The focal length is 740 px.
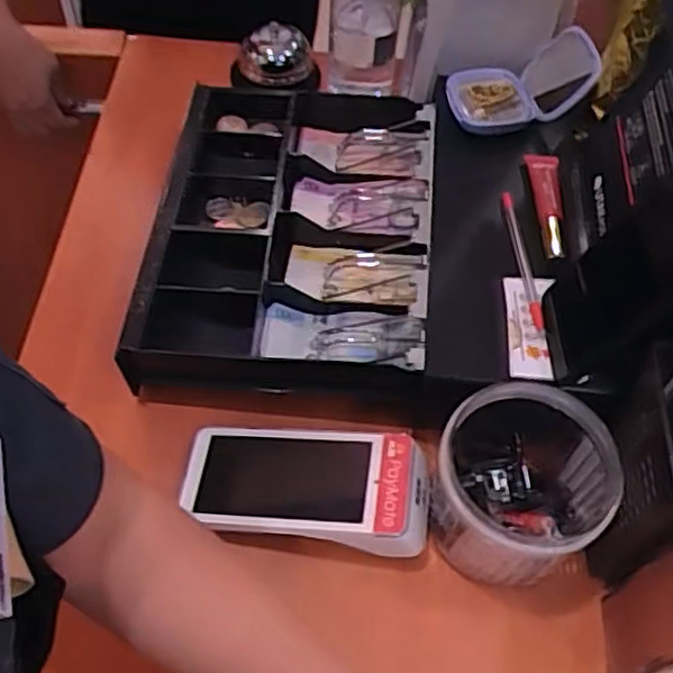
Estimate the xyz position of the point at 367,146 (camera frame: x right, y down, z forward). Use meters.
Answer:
(0.030, -0.179, 0.697)

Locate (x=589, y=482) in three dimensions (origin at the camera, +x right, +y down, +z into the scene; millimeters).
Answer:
(173, 100, 500)

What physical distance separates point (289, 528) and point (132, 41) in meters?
0.584

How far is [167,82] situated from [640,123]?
1.701 feet

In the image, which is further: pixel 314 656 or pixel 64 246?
pixel 64 246

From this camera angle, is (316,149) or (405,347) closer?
(405,347)

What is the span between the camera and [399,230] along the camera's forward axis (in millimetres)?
635

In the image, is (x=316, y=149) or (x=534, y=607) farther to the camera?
(x=316, y=149)

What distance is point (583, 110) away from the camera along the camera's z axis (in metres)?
0.645

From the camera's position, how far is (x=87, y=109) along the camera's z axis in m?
0.855

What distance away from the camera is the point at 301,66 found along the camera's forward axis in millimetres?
778

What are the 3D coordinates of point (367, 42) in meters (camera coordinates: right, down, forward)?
(0.034, -0.313, 0.786)

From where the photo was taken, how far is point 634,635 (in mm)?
457

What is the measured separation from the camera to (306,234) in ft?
2.117

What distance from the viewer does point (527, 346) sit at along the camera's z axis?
52.1 cm

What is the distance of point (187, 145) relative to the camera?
665 millimetres

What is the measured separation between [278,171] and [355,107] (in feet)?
0.316

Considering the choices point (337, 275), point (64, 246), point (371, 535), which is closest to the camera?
point (371, 535)

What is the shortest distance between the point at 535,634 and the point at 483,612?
3.8 cm

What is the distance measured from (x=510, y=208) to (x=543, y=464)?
0.205 m

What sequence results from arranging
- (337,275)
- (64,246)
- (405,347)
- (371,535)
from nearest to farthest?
(371,535), (405,347), (337,275), (64,246)

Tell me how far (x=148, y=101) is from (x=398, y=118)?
304 millimetres

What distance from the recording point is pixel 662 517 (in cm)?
41.3
